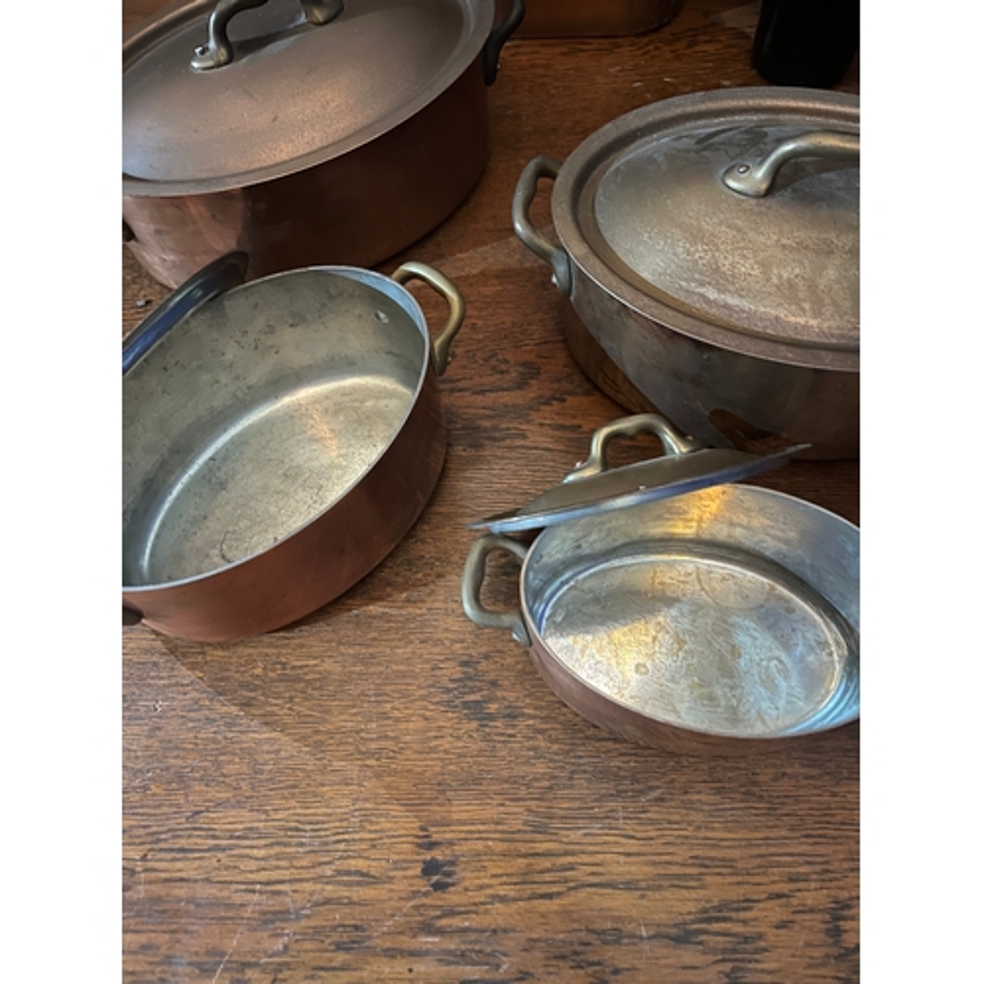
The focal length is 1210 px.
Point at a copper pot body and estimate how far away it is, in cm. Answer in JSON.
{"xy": [327, 199], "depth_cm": 75.8}
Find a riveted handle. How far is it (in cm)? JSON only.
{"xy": [632, 430], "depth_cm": 67.8}
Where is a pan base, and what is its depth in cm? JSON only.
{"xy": [703, 638], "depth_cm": 68.0}
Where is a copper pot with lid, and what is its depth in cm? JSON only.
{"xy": [715, 262], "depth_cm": 66.5}
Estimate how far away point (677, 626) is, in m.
0.686
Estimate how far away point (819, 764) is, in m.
0.635
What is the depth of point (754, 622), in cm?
68.8
